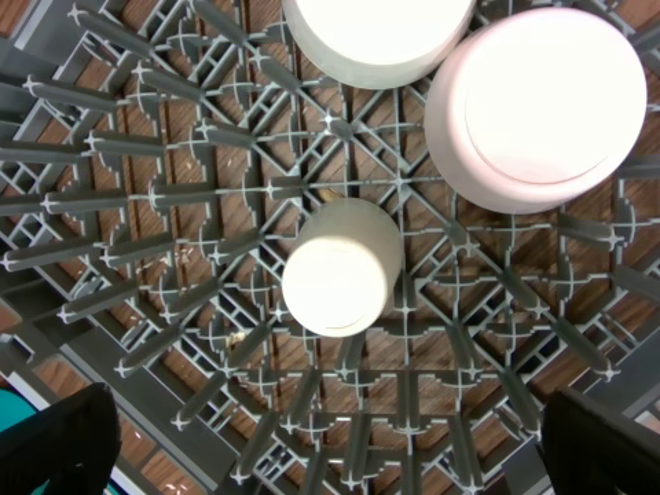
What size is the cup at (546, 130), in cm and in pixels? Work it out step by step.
Physical size: about 9.8 cm
Edge pixels: (493, 25), (578, 194)
Size in the image = sqrt((578 - 493)^2 + (194 - 25)^2) = 189 px
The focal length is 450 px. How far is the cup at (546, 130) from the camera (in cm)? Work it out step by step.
Depth = focal length * physical size / size in the image = 450 * 9.8 / 189 = 23.3 cm
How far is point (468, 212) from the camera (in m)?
0.33
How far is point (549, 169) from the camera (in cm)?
22.9
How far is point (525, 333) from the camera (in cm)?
32.1
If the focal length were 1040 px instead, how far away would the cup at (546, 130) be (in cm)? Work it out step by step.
Depth = focal length * physical size / size in the image = 1040 * 9.8 / 189 = 53.9 cm
